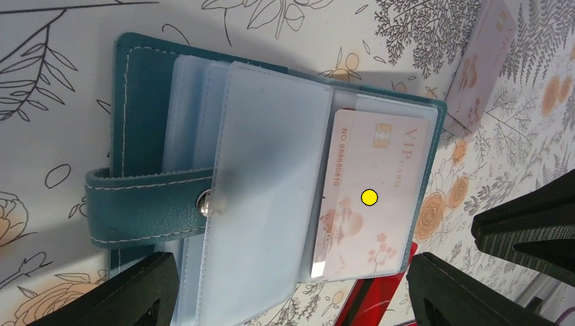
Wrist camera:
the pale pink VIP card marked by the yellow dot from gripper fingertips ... 7 centimetres
